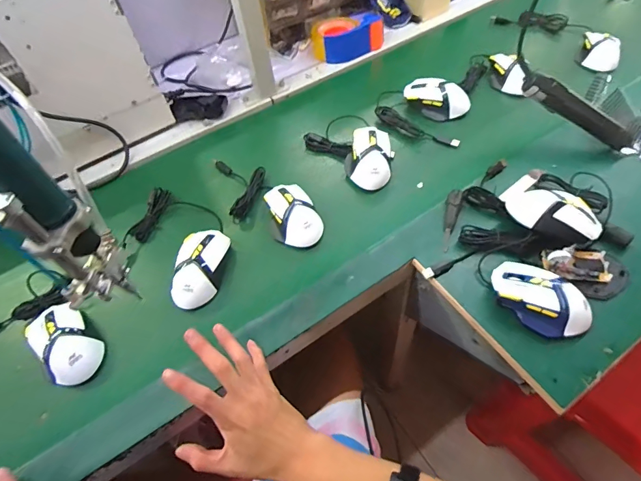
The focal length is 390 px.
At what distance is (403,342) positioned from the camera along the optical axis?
0.87 meters

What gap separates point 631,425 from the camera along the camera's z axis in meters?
0.71

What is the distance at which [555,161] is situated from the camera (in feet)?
2.05

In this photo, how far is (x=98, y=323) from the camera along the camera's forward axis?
550 millimetres

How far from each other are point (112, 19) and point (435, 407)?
1189 mm

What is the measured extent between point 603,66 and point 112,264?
3.030 ft

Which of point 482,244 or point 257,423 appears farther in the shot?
point 482,244

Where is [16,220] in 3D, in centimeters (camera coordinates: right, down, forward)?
(-21.3, -1.4, 28.0)

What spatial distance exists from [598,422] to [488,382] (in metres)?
0.35

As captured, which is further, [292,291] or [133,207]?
[133,207]

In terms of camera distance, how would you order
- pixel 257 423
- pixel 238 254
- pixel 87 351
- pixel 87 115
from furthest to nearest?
1. pixel 87 115
2. pixel 238 254
3. pixel 87 351
4. pixel 257 423

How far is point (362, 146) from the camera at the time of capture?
640 millimetres

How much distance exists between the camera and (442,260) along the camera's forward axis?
54.1 cm

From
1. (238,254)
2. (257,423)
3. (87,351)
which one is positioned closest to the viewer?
(257,423)

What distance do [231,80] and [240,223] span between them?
371 mm

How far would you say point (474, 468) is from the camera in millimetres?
1065

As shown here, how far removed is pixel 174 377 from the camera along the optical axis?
1.285ft

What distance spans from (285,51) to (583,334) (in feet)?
2.62

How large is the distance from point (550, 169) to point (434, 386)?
77.3 centimetres

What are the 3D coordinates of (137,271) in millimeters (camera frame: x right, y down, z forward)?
(-276, 47, 596)

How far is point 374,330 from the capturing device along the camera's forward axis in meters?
0.75

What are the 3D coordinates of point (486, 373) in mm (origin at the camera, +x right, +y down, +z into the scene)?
(479, 381, 1111)

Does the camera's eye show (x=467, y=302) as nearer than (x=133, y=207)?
Yes
